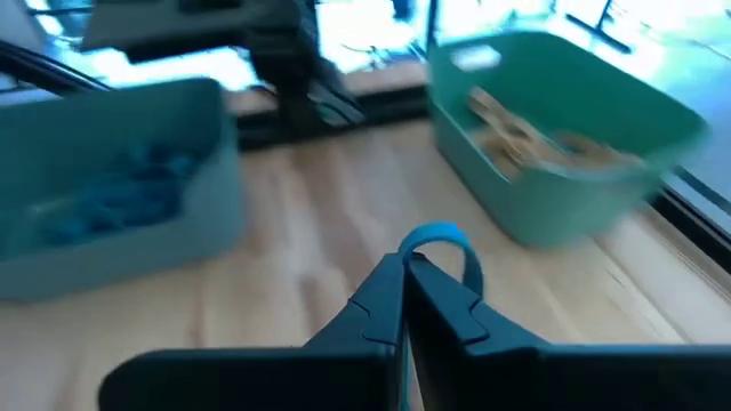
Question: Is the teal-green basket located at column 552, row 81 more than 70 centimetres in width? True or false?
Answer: false

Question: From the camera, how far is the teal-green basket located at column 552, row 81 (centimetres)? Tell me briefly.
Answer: Around 48.4 centimetres.

